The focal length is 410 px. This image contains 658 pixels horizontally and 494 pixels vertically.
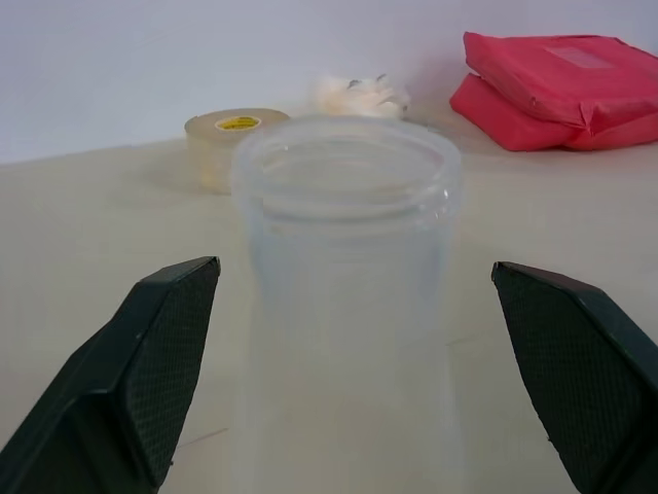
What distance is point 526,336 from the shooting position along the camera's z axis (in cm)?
8.6

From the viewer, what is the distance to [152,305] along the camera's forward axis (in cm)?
6.8

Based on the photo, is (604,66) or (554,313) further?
(604,66)

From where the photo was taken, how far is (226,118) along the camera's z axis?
38.8 cm

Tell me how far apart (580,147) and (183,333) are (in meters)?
0.461

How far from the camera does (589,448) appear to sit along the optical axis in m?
0.065

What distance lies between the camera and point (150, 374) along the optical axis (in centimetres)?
6.3

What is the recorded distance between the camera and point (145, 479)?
0.065m

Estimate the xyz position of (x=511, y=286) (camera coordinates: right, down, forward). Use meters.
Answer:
(0.043, 0.009, 0.094)

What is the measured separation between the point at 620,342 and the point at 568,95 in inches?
16.53

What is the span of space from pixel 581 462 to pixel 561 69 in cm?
49.1

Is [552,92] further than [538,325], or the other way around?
[552,92]

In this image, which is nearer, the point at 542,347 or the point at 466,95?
the point at 542,347

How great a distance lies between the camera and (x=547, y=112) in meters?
0.393

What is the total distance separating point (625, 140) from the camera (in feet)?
1.367

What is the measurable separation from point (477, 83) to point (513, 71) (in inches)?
2.39

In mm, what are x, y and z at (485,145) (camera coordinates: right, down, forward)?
(178, -116, 451)
